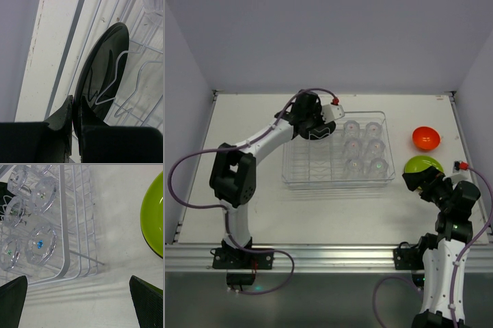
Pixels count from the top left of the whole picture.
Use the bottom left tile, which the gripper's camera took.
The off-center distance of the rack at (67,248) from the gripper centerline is 0.013m to the left.
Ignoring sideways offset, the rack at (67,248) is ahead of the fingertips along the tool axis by 0.054m.
